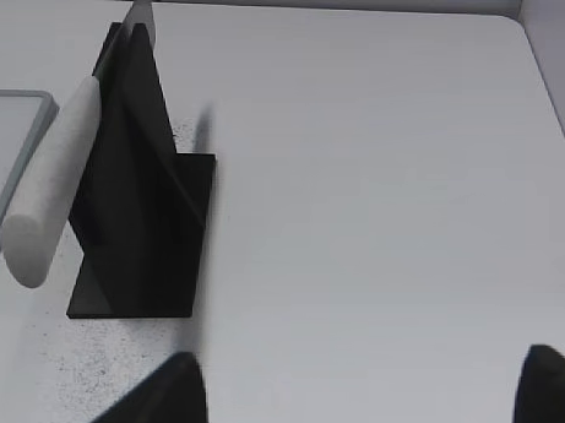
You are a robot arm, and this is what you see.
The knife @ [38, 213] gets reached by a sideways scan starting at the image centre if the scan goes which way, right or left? left
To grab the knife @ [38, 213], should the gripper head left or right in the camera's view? left
